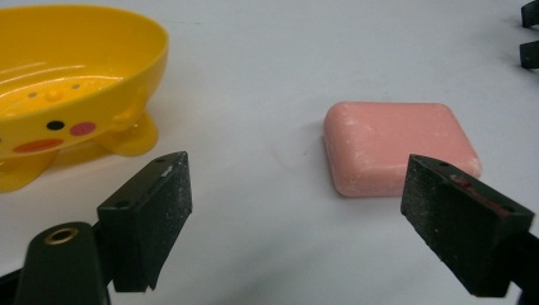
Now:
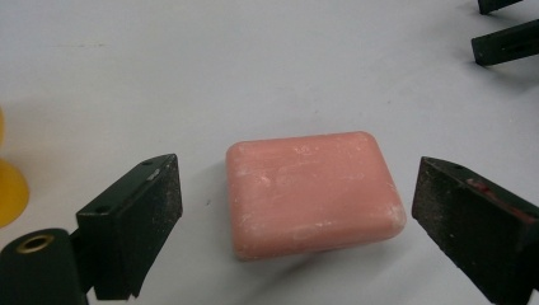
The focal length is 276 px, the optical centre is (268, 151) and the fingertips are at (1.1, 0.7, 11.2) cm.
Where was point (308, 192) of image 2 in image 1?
[404, 141]
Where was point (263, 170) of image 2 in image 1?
[367, 122]
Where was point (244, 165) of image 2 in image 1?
[351, 117]
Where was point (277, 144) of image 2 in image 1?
[375, 105]
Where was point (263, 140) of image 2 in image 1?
[362, 101]
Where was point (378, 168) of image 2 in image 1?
[457, 130]
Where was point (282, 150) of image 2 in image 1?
[380, 110]
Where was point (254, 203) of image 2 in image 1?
[364, 145]
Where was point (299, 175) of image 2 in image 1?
[396, 128]
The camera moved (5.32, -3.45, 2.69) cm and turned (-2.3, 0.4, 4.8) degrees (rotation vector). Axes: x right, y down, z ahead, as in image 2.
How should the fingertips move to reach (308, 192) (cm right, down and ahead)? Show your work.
Same point in image 1: (404, 141)
Lens distortion: small
Corrected for the turn = (404, 141) rotated by (2.3, -0.4, -4.8) degrees = (400, 119)
Parallax in x = 400 - 308 = 92 px
Pixels from centre = 400 - 268 = 132 px
Depth = (focal length * move right - pixels from centre * move ahead) / parallax = (276 * 5.32 - 132 * 2.69) / 92 = (1468.32 - 355.08) / 92 = 1113.24 / 92 = 12.1 cm
Right of the camera = (x - centre x) * depth / focal length = (308 - 268) * 12.1 / 276 = 1.8 cm
Down from the camera = (y - centre y) * depth / focal length = (192 - 151) * 12.1 / 276 = 1.8 cm
From the fingertips = (right, down, depth) - fingertips = (1.8, 1.8, 12.1) - (1.1, 0.7, 11.2) = (0.7, 1.1, 0.9) cm
Is that point where the fingertips would close? maybe
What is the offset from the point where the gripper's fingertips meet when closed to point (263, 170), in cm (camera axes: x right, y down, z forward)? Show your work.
Same point in image 1: (367, 122)
Lens distortion: small
Corrected for the turn = (367, 122) rotated by (2.3, -0.4, -4.8) degrees = (362, 103)
Parallax in x = 362 - 263 = 99 px
Pixels from centre = 362 - 268 = 94 px
Depth = (focal length * move right - pixels from centre * move ahead) / parallax = (276 * 5.32 - 94 * 2.69) / 99 = (1468.32 - 252.86) / 99 = 1215.46 / 99 = 12.3 cm
Right of the camera = (x - centre x) * depth / focal length = (263 - 268) * 12.3 / 276 = -0.2 cm
Down from the camera = (y - centre y) * depth / focal length = (170 - 151) * 12.3 / 276 = 0.8 cm
From the fingertips = (right, down, depth) - fingertips = (-0.2, 0.8, 12.3) - (1.1, 0.7, 11.2) = (-1.3, 0.1, 1.1) cm
Is that point where the fingertips would close? maybe
